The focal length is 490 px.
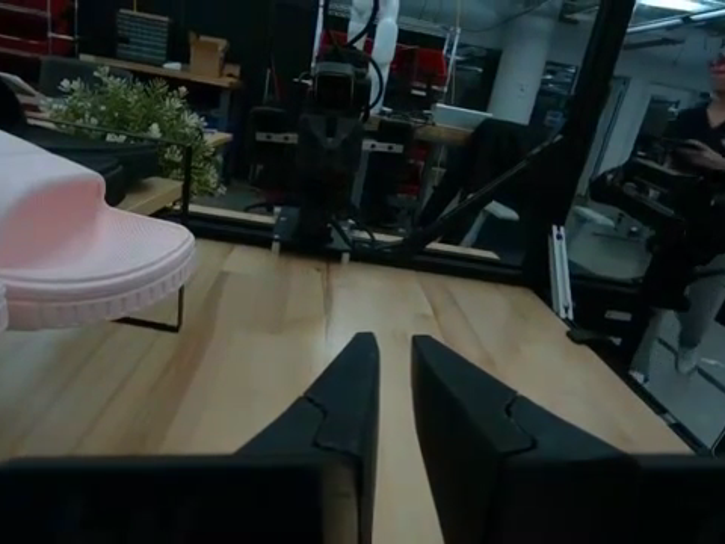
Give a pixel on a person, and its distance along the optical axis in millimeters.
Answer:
(710, 166), 761 millimeters

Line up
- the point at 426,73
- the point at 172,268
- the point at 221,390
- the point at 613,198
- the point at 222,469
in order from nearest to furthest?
the point at 222,469, the point at 172,268, the point at 221,390, the point at 613,198, the point at 426,73

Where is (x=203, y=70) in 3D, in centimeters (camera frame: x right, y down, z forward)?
(-146.9, -185.9, 446.5)

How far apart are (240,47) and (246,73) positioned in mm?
232

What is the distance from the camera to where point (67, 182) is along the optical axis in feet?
0.651

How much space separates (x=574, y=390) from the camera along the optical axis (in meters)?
0.527

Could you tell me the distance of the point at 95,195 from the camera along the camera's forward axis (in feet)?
0.753

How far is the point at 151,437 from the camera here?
341 mm

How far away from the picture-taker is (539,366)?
56.6cm

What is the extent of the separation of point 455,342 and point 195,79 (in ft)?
14.604

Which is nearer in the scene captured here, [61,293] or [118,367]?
[61,293]

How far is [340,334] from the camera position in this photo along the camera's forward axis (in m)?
0.543

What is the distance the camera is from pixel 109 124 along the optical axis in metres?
0.485

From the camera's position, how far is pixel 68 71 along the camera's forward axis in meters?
2.744

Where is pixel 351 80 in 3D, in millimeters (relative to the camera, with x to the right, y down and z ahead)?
(-14, -236, 604)

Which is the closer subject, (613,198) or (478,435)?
(478,435)

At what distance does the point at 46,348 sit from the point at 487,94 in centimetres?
517.8

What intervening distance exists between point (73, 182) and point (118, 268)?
0.188ft
